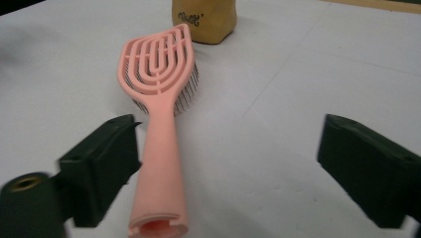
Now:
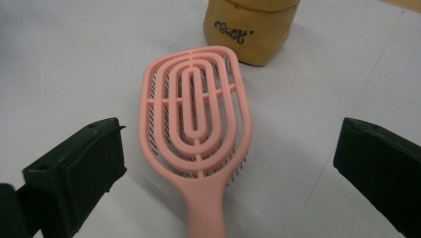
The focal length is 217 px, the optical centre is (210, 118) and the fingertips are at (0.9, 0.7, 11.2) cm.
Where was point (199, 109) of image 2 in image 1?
[160, 56]
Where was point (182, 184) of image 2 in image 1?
[146, 99]
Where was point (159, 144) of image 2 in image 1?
[132, 79]
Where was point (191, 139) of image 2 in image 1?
[153, 73]
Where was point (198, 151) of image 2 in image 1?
[158, 79]
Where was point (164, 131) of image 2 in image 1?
[136, 71]
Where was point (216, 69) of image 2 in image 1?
[174, 36]
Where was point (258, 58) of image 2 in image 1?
[212, 36]
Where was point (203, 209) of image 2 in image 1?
[159, 110]
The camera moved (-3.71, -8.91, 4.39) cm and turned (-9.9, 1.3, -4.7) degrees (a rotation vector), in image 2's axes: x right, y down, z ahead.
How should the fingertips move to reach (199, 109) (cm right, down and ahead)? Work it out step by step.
Same point in image 1: (160, 56)
Lens distortion: small
Without the rotation = (160, 56) rotated by (9.9, -1.3, 4.7) degrees = (158, 8)
Disparity in y = 8 − 109 = -101 px
Pixels from centre = 8 − 118 = -110 px
Depth = (focal length × move down − pixels from centre × move ahead) ÷ disparity = (217 × (-8.91) − (-110) × 4.39) ÷ (-101) = (-1933.47 − (-482.9)) ÷ (-101) = -1450.57 ÷ (-101) = 14.4 cm
Right of the camera = (x − centre x) × depth ÷ focal length = (199 − 210) × 14.4 ÷ 217 = -0.7 cm
Down from the camera = (y − centre y) × depth ÷ focal length = (109 − 118) × 14.4 ÷ 217 = -0.6 cm
From the fingertips = (right, down, depth) − fingertips = (-0.7, -0.6, 14.4) − (0.9, 0.7, 11.2) = (-1.6, -1.3, 3.2) cm
If I closed now, would that point be between the fingertips? no
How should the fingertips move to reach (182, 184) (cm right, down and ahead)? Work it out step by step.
Same point in image 1: (146, 99)
Lens distortion: small
Without the rotation = (146, 99) rotated by (9.9, -1.3, 4.7) degrees = (142, 54)
Disparity in y = 54 − 184 = -130 px
Pixels from centre = 54 − 118 = -64 px
Depth = (focal length × move down − pixels from centre × move ahead) ÷ disparity = (217 × (-8.91) − (-64) × 4.39) ÷ (-130) = (-1933.47 − (-280.96)) ÷ (-130) = -1652.51 ÷ (-130) = 12.7 cm
Right of the camera = (x − centre x) × depth ÷ focal length = (182 − 210) × 12.7 ÷ 217 = -1.6 cm
Down from the camera = (y − centre y) × depth ÷ focal length = (184 − 118) × 12.7 ÷ 217 = 3.9 cm
From the fingertips = (right, down, depth) − fingertips = (-1.6, 3.9, 12.7) − (0.9, 0.7, 11.2) = (-2.5, 3.2, 1.5) cm
If I closed now, would that point be between the fingertips? no
